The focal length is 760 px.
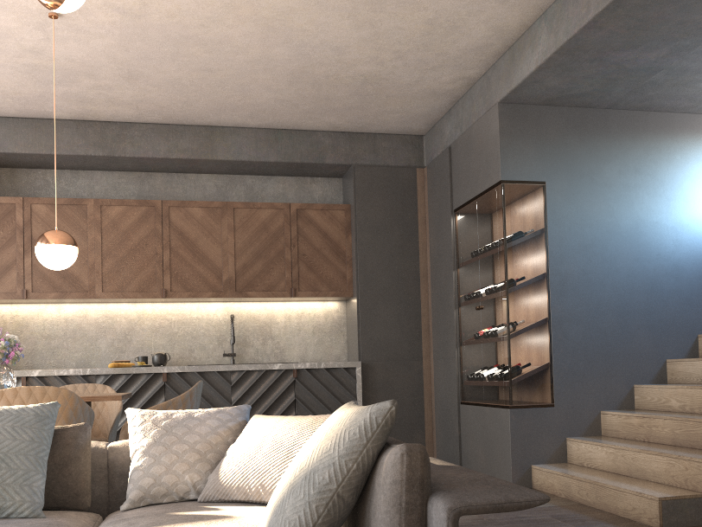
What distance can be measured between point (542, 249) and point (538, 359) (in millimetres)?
793

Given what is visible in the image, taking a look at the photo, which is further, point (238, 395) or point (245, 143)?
point (245, 143)

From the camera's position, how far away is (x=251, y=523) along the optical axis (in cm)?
243

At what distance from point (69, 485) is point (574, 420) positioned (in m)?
3.68

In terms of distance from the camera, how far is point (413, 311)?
23.0ft

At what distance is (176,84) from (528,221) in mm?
2813

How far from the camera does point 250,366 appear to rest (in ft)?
21.5

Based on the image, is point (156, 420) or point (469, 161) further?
point (469, 161)

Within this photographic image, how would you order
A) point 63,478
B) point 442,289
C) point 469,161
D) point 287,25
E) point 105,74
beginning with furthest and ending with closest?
point 442,289 → point 469,161 → point 105,74 → point 287,25 → point 63,478

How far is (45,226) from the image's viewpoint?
260 inches

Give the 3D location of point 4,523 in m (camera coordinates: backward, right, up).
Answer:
(-2.53, -1.17, -0.87)

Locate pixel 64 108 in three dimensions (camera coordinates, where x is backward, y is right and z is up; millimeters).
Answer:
(-6392, -2314, 1238)

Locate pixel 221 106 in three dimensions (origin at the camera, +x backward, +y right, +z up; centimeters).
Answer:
(-644, -105, 127)

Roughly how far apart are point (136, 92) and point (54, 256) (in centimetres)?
203

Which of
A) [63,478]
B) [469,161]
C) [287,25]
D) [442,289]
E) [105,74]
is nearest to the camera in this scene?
[63,478]

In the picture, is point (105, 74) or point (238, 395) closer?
point (105, 74)

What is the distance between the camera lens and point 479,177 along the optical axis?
592 cm

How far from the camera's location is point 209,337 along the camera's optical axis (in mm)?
7093

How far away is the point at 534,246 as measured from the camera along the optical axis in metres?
5.50

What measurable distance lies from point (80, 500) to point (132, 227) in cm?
415

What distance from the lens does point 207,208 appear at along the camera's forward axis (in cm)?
692

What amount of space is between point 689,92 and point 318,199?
3424 mm

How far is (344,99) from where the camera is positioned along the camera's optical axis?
6322mm
